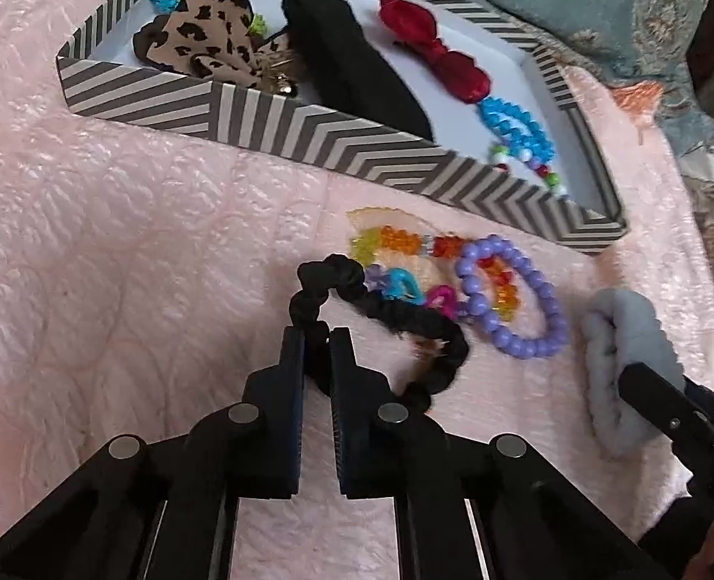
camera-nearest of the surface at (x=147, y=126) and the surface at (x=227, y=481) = the surface at (x=227, y=481)
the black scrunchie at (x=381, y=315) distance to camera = 146 mm
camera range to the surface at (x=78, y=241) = 115 mm
